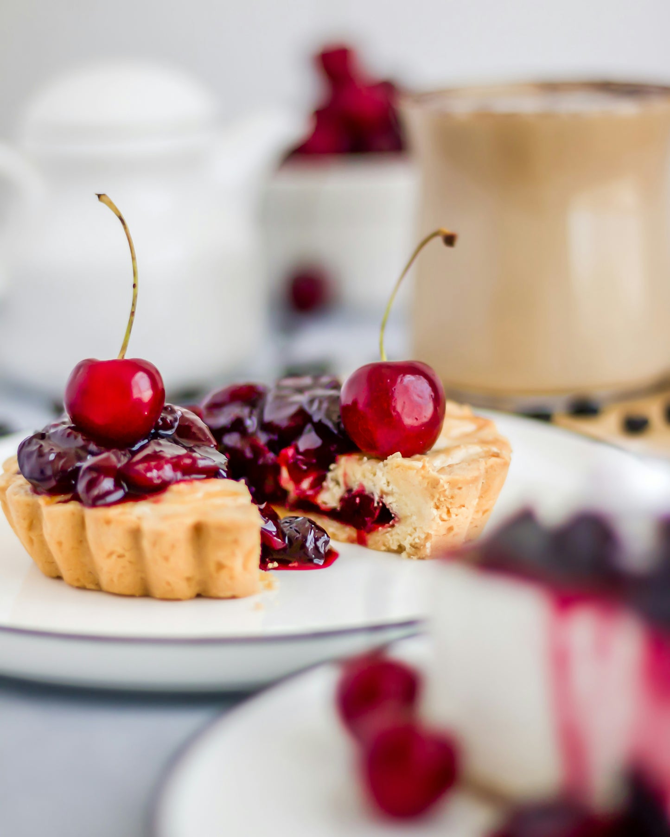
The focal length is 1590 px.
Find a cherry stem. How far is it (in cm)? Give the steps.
Location: (134, 272)
Edges: (105, 195), (122, 359)
Span in the image = sqrt((122 - 105)**2 + (359 - 195)**2) = 165 px
Actual span ~ 3.8 cm
Distance from the camera = focal length * actual span / span in the image = 1590 * 3.8 / 165 = 36.6 cm
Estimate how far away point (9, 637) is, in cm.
31.1
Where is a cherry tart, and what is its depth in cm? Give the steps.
Location: (354, 478)
Edges: (203, 418), (492, 506)
Span in the image = sqrt((492 - 203)**2 + (506 - 418)**2) = 302 px
Actual span ~ 7.3 cm
Distance from the camera = focal length * actual span / span in the image = 1590 * 7.3 / 302 = 38.4 cm
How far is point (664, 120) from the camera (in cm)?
46.8
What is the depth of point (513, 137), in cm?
46.0
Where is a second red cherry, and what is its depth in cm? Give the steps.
Location: (115, 386)
Edges: (115, 205), (115, 446)
Span in the image = 446 - 205 = 241 px
Actual span ~ 5.3 cm
Distance from the camera = focal length * actual span / span in the image = 1590 * 5.3 / 241 = 35.0 cm
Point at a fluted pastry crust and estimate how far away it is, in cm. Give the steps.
Location: (424, 488)
Edges: (282, 513), (510, 454)
Span in the image = sqrt((510 - 282)**2 + (513 - 454)**2) = 236 px
Actual span ~ 5.5 cm
Distance from the camera = focal length * actual span / span in the image = 1590 * 5.5 / 236 = 37.1 cm
